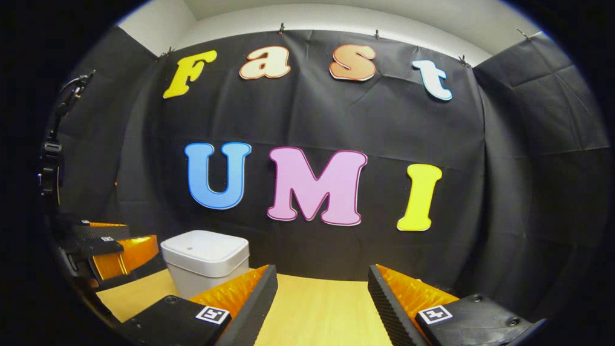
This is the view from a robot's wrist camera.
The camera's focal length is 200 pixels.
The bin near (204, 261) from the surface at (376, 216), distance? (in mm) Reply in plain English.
distance from the bin near (204, 261) to the surface at (376, 216) is roughly 597 mm
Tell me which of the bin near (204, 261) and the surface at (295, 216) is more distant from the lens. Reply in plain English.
Of the bin near (204, 261) and the surface at (295, 216), the one sitting further away is the surface at (295, 216).
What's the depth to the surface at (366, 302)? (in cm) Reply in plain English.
From the lens, the surface at (366, 302) is about 53.6 cm away.
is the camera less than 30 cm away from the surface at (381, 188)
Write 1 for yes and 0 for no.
0
